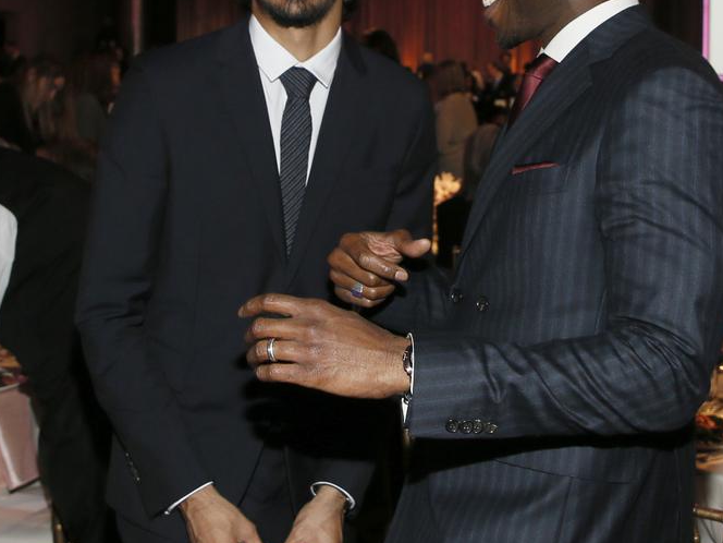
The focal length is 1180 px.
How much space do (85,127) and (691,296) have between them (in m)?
6.74

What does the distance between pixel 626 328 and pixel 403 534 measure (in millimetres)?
527

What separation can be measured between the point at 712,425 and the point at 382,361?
171 cm

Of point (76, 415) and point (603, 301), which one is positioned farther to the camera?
point (76, 415)

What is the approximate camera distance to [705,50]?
19.2 meters

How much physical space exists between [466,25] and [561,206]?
17.8 m

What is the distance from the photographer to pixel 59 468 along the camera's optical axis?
2883 millimetres

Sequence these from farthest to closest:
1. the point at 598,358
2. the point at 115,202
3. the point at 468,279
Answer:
the point at 115,202 → the point at 468,279 → the point at 598,358

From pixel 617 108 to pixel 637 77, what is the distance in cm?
4

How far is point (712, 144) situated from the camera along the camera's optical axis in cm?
129

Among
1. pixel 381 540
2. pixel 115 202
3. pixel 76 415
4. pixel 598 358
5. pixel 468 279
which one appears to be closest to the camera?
pixel 598 358

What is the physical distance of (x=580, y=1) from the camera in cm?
146

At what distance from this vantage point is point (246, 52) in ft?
6.62

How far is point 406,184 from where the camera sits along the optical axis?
2148 mm

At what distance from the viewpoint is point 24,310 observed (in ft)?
10.1

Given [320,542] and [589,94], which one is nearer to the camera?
[589,94]

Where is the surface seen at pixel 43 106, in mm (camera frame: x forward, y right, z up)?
(5665, -1529, 793)

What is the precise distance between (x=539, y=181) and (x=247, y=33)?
83cm

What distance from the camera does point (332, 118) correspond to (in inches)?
80.1

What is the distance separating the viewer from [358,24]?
17866 millimetres

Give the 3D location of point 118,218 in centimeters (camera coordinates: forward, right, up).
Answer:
(187, -38, 8)

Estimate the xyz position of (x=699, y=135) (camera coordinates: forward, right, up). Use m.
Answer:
(1.29, 0.37, 0.15)

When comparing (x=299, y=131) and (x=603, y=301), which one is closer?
(x=603, y=301)
